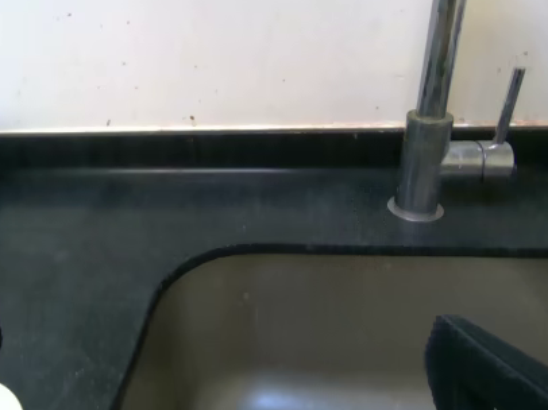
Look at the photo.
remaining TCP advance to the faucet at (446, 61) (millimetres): 276
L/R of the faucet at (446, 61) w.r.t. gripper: right
